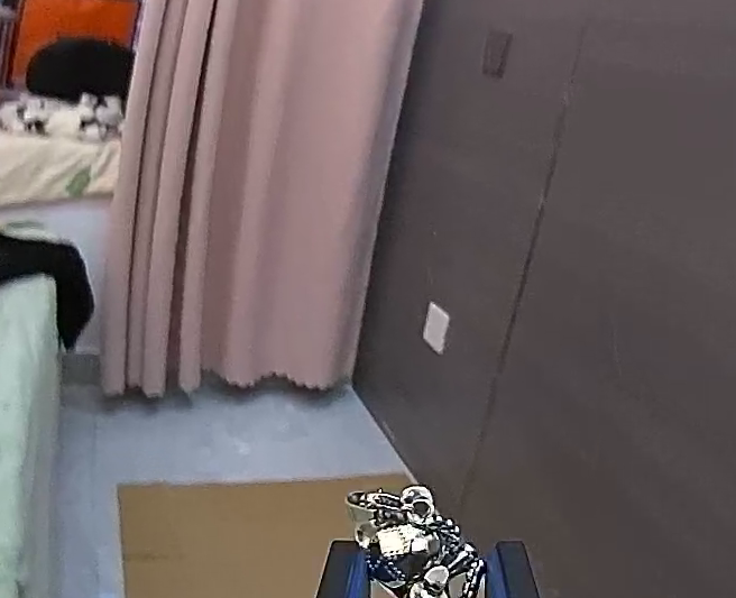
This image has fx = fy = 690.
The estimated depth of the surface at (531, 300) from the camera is one hundred twenty-one centimetres.
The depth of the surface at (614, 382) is one hundred centimetres.
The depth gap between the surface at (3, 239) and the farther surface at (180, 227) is forty-one centimetres.
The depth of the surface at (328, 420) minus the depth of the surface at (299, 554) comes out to fifty-four centimetres.
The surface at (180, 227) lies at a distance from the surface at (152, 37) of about forty-six centimetres.
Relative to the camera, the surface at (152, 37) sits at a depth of one hundred forty centimetres.
